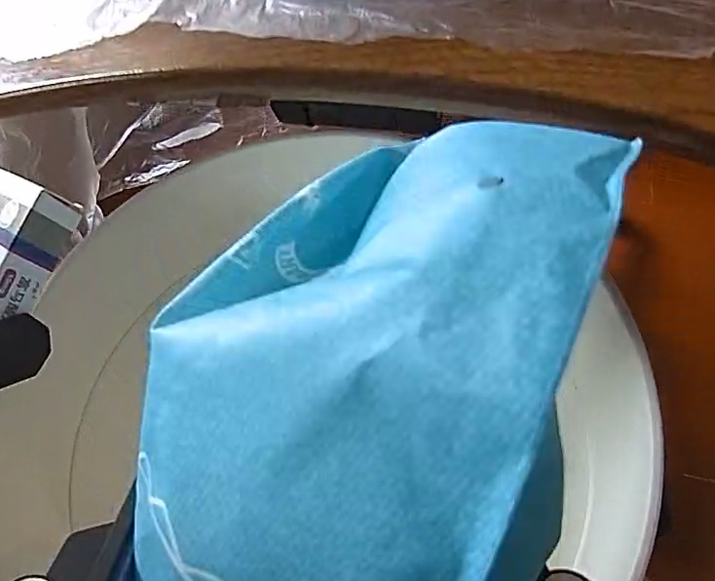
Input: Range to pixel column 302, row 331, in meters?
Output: The camera is 0.073 meters from pixel column 302, row 331.
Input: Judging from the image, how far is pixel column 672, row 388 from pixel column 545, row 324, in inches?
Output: They're about 35.3 inches apart.
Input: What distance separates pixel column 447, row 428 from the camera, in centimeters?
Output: Roughly 6.7 centimeters from the viewpoint.
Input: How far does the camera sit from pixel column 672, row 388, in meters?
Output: I'd estimate 0.822 meters.
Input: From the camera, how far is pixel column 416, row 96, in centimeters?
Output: Looks like 13.7 centimeters.
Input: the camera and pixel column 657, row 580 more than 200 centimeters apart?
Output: no
